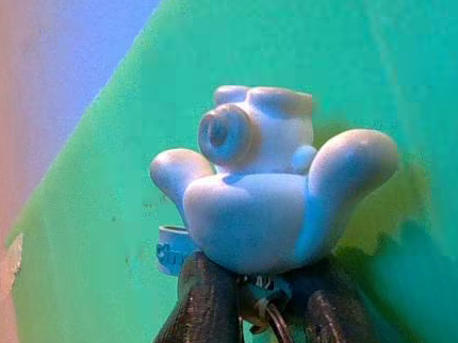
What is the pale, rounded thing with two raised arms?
It looks like a small toy or charm figure.
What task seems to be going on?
A gripper seems to be holding or picking up a small object over a green surface.
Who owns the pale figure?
I can't tell who owns it from the photo.
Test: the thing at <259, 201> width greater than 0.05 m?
no
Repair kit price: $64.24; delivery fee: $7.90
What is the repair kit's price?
The repair kit's price is $64.24.
